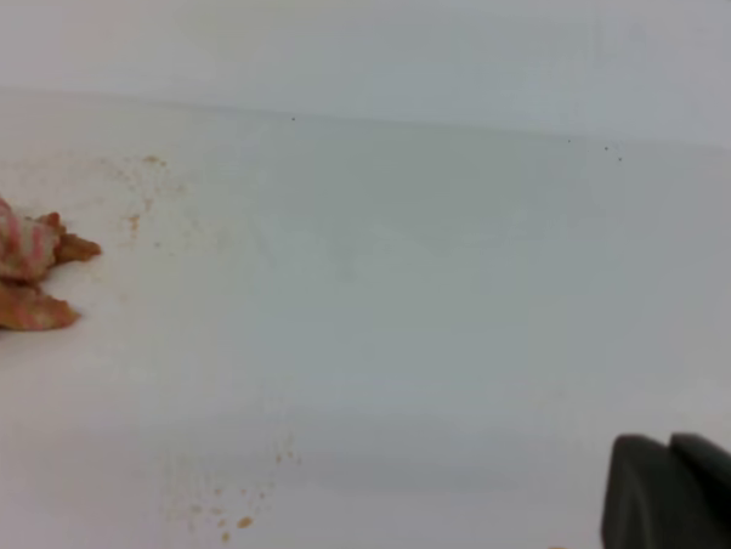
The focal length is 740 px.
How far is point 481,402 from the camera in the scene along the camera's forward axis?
13.98 inches

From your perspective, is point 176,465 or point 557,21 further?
point 557,21

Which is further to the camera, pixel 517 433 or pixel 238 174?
pixel 238 174

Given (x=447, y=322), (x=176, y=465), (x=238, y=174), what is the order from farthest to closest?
(x=238, y=174), (x=447, y=322), (x=176, y=465)

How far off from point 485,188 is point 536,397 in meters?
0.202

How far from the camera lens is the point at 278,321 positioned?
1.273 feet

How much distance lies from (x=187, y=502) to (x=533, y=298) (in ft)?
0.748

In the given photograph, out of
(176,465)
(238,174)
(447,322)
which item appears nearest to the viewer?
(176,465)

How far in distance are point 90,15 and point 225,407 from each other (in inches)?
15.03

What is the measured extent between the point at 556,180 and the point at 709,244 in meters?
0.112

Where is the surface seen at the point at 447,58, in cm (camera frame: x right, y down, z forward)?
(6.3, -16.5, 57.6)

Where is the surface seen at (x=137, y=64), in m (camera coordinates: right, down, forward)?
(-0.180, -0.165, 0.592)

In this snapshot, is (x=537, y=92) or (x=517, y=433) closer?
(x=517, y=433)

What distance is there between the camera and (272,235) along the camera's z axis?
0.452m

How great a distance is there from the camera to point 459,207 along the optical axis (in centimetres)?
50.1

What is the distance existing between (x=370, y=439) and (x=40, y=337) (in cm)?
16.8

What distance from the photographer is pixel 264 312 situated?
0.393m

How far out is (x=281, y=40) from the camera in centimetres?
57.6

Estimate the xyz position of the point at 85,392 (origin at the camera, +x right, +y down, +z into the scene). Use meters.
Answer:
(-0.126, 0.054, 0.333)

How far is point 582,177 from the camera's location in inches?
21.61

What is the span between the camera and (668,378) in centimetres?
38.5

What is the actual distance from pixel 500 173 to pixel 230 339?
0.263 m

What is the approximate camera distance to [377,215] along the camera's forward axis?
1.583 ft
